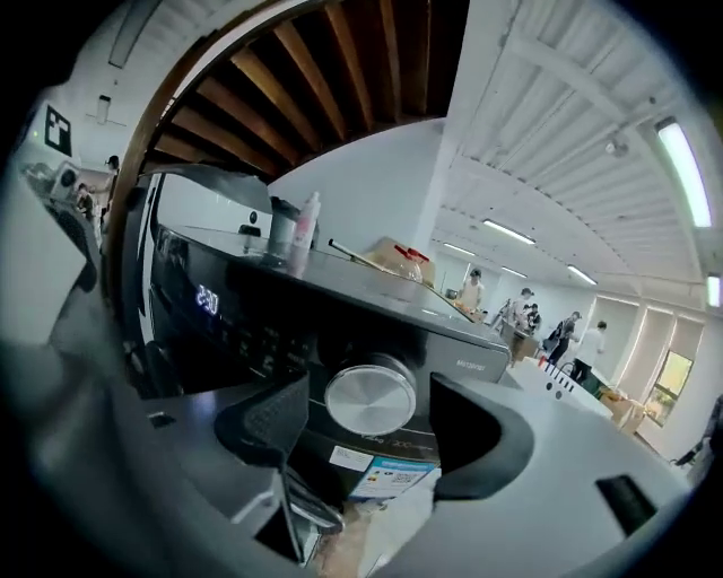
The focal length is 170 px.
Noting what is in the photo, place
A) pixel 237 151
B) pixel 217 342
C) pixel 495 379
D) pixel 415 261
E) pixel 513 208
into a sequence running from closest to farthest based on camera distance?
1. pixel 495 379
2. pixel 217 342
3. pixel 415 261
4. pixel 237 151
5. pixel 513 208

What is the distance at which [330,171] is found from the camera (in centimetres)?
146.9

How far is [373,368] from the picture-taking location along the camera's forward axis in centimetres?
10.4

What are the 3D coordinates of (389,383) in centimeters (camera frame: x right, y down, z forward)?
(1.6, 6.0, 10.2)

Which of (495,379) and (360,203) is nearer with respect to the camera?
(495,379)

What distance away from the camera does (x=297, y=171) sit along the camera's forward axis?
150.5cm

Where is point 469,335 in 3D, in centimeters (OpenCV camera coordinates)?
(7.8, 3.4, 11.4)

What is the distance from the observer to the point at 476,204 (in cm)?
279.6

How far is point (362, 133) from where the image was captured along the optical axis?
4.300 ft

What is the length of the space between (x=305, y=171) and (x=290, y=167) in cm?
18.7

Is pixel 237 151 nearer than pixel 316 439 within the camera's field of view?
No

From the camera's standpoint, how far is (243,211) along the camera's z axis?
55.2cm

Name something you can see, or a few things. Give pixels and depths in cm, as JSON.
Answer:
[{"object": "dial", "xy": [372, 395], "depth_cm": 10.2}, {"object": "lit display", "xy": [208, 300], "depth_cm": 13.8}]

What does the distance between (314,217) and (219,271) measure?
1.725ft

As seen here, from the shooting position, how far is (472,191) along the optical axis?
2.418m

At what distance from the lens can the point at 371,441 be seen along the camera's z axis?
0.125 meters

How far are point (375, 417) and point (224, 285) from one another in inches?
6.71

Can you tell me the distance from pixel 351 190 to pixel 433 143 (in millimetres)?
942
